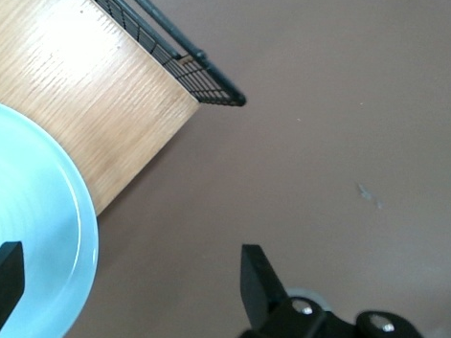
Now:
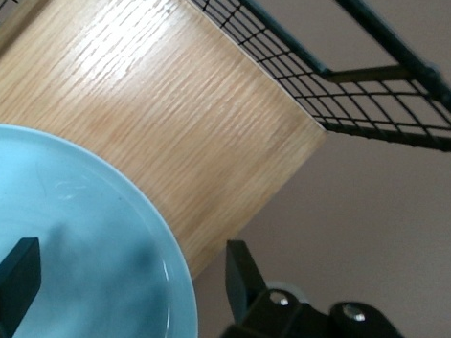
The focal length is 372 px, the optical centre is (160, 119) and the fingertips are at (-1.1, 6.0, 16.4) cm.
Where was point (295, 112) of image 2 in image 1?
[175, 88]
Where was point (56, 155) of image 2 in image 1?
out of view
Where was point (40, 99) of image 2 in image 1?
out of view
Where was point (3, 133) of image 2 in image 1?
out of view
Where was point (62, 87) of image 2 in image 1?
[1, 66]
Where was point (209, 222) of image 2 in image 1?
[112, 169]
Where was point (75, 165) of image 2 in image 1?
[7, 122]
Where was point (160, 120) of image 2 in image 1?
[75, 92]
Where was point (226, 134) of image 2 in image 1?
[124, 103]
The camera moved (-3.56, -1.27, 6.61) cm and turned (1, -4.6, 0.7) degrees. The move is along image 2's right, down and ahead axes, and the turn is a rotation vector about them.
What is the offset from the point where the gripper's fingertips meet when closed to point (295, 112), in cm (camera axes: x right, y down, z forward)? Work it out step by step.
In image 1: (175, 88)
Lens distortion: small
Without the rotation = (175, 88) rotated by (-1, 4.6, -0.7) degrees = (205, 94)
Shift in x = 205 - 295 = -90 px
Pixels from centre = 205 - 160 = 45 px
Depth = (focal length * move right - pixels from centre * move ahead) / shift = (372 * (-3.56) - 45 * 6.61) / (-90) = (-1324.32 - 297.45) / (-90) = -1621.77 / (-90) = 18.0 cm
Right of the camera = (x - centre x) * depth / focal length = (295 - 160) * 18.0 / 372 = 6.5 cm
Down from the camera = (y - centre y) * depth / focal length = (112 - 119) * 18.0 / 372 = -0.3 cm
From the fingertips = (right, down, depth) - fingertips = (6.5, -0.3, 18.0) - (-1.1, 6.0, 16.4) = (7.6, -6.3, 1.6) cm
Between the fingers? no
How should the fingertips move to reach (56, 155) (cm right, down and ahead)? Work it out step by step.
In image 1: out of view, so can't triangulate
Depth by eye ~ 17.2 cm
Right of the camera = (x - centre x) * depth / focal length = (56 - 160) * 17.2 / 372 = -4.8 cm
Down from the camera = (y - centre y) * depth / focal length = (155 - 119) * 17.2 / 372 = 1.7 cm
From the fingertips = (right, down, depth) - fingertips = (-4.8, 1.7, 17.2) - (-1.1, 6.0, 16.4) = (-3.7, -4.3, 0.8) cm
Between the fingers? no
